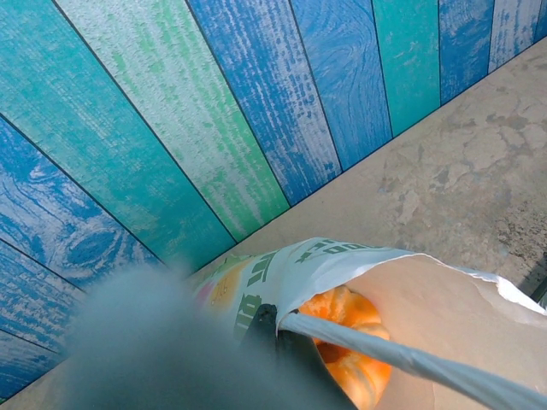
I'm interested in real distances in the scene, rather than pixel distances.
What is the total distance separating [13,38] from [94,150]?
10.9 cm

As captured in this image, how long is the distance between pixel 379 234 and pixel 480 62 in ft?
1.092

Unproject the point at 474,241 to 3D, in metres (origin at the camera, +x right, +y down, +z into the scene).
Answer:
(0.212, 0.038, 0.351)

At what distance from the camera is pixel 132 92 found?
0.321m

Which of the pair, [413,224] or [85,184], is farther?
[413,224]

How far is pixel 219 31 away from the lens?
325 millimetres

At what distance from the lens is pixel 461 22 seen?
0.445 m

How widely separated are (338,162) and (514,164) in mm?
216

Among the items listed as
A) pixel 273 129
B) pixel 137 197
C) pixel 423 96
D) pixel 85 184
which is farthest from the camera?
pixel 423 96

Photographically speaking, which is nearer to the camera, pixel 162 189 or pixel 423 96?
pixel 162 189

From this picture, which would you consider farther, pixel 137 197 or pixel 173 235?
pixel 173 235

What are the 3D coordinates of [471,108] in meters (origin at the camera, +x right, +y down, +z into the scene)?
(0.280, -0.139, 0.471)

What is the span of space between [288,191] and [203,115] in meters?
0.168

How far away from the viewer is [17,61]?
27.0 centimetres

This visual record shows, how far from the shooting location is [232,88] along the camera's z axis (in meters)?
0.362

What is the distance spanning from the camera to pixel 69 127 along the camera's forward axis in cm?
31.4

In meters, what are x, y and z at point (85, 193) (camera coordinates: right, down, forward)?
(-0.203, -0.013, 0.354)

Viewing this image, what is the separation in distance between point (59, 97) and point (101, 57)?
5.3 cm

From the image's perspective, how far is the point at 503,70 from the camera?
495mm

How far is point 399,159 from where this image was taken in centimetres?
45.8

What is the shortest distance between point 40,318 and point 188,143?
28.8cm

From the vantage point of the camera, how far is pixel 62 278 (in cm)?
39.6

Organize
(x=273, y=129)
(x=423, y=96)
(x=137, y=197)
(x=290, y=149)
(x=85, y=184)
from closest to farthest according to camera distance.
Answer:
(x=85, y=184) < (x=137, y=197) < (x=273, y=129) < (x=290, y=149) < (x=423, y=96)
